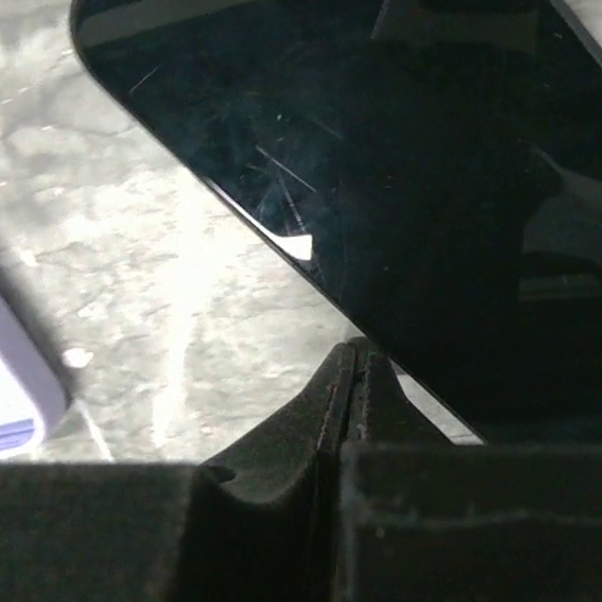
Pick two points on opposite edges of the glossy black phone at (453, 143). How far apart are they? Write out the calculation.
Real size: about 7.4 cm
Edges: (318, 287), (573, 18)
Size in pixels = sqrt((573 - 318)^2 + (287 - 18)^2) = 371 px
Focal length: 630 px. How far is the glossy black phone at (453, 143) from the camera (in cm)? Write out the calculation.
Depth = focal length * real size / size in pixels = 630 * 7.4 / 371 = 12.6 cm
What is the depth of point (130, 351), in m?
0.157
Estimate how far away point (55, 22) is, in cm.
11.9
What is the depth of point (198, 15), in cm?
11.5
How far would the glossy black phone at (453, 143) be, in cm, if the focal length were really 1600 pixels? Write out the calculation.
Depth = focal length * real size / size in pixels = 1600 * 7.4 / 371 = 31.9 cm
